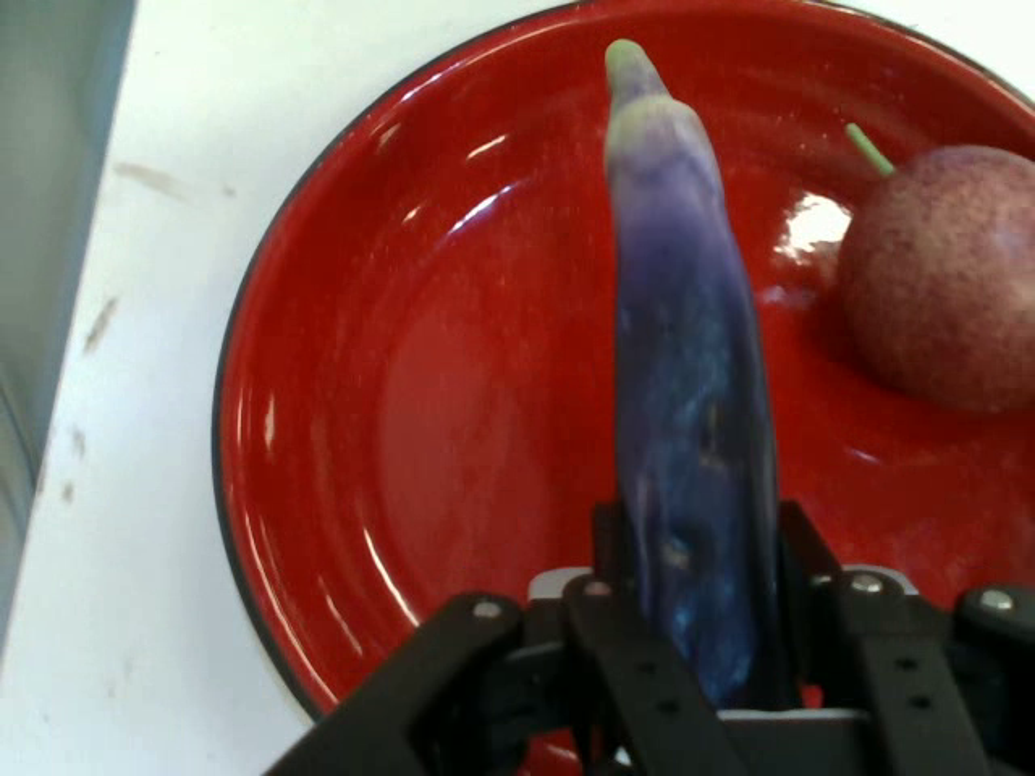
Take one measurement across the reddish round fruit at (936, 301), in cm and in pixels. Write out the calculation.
Actual span ≈ 6.2 cm
Opposite edges: (936, 151), (936, 401)
Apparent span = 401 - 151 = 250 px
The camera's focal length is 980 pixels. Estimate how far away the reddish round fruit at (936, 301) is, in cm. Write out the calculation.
Depth = focal length × actual span / apparent span = 980 × 6.2 / 250 = 24.3 cm
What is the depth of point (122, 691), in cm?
26.9
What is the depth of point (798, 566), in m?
0.153
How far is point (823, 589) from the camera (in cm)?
14.0
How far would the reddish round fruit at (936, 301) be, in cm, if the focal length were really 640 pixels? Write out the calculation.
Depth = focal length × actual span / apparent span = 640 × 6.2 / 250 = 15.9 cm
